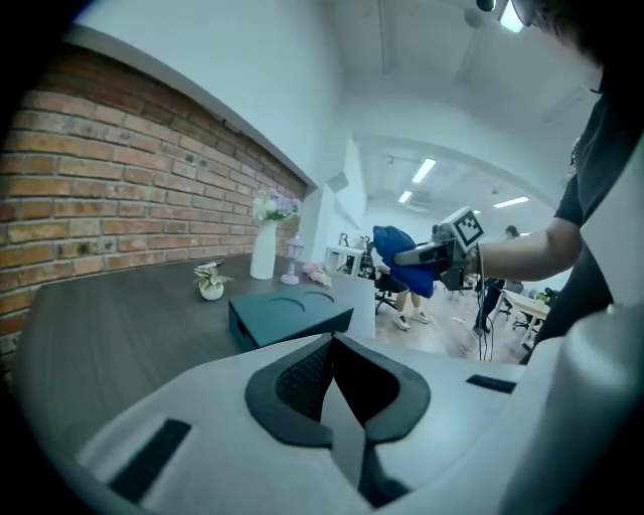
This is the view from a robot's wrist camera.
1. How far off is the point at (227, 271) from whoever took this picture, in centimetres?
approximately 57.0 centimetres
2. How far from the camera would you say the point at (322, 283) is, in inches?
approximately 26.0 inches
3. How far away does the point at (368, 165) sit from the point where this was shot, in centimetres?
approximately 337.9 centimetres
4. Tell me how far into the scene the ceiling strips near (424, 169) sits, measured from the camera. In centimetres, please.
approximately 268.5 centimetres
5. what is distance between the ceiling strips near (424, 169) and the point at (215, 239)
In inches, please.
approximately 150.6 inches
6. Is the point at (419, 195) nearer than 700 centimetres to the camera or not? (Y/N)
Y
